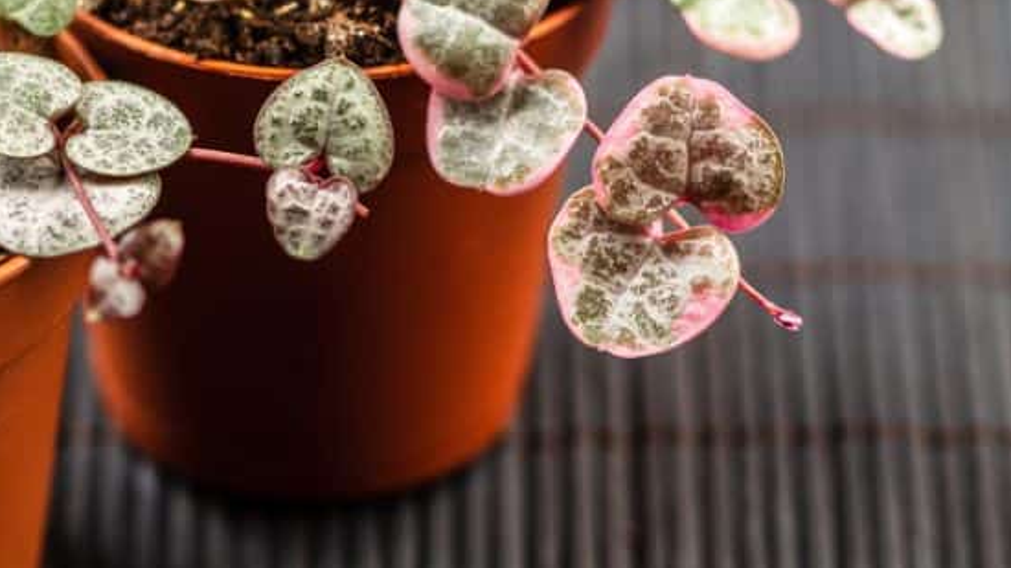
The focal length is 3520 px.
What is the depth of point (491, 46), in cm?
32.2
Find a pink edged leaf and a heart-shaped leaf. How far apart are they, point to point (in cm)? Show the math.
Pink edged leaf: at (636, 280), depth ≈ 32.4 cm
Heart-shaped leaf: at (48, 204), depth ≈ 31.9 cm
Difference in the image plane ≈ 5.4 cm
Depth difference = 32.4 - 31.9 = 0.5 cm
Straight-line distance = sqrt(difference in the image plane^2 + depth difference^2) = sqrt(5.4^2 + 0.5^2) = 5.4 cm
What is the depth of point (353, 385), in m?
0.37
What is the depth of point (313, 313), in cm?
36.2
